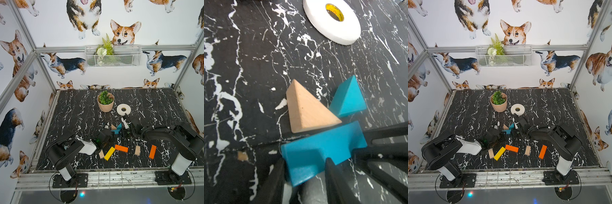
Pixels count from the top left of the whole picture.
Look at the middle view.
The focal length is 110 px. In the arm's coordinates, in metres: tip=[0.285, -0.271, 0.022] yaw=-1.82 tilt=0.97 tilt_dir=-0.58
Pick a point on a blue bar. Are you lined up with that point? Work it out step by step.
Blue bar: pixel (324, 145)
Going straight down, the gripper lands at: (306, 163)
Gap right in the image: about 0.011 m
Gap up in the image: about 0.013 m
Image right, in the arm's axes = (cos(yaw), sin(yaw)) = (cos(-1.82), sin(-1.82)) = (-0.247, -0.969)
Image up, in the arm's axes = (-sin(yaw), cos(yaw)) = (0.969, -0.247)
Move = gap right * image right + gap up * image up = 0.011 * (-0.247, -0.969) + 0.013 * (0.969, -0.247) = (0.010, -0.014) m
New position = tip + move = (0.285, -0.271) + (0.010, -0.014) = (0.295, -0.285) m
Distance to move = sqrt(0.010^2 + (-0.014)^2) = 0.017 m
Lined up (within 0.02 m)? 0.017 < 0.02, so yes
